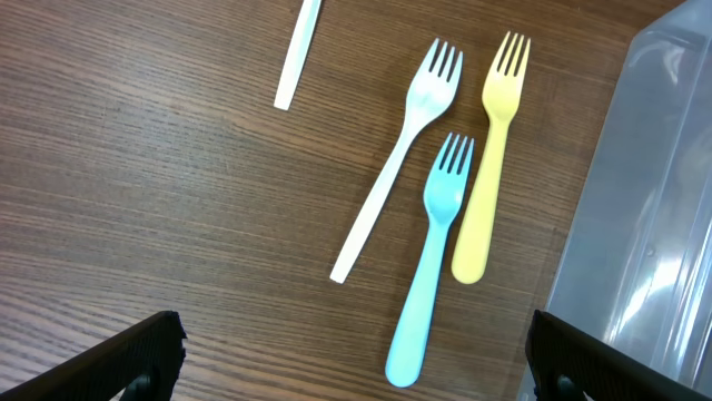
How much does the wrist need to advance for the fingertips to be even with the blue fork located at (446, 184)?
13.9 centimetres
What distance lies between the white handle located at (374, 202) and the tips of the gripper?
13.5 centimetres
Give the two-axis move, ignoring depth, that centers the gripper on the pale-yellow plastic fork located at (505, 77).
9.7 centimetres right, 4.2 centimetres up
Is the closest approach of the TCP's axis to the white fork located at (434, 85) within 3.4 centimetres?
no
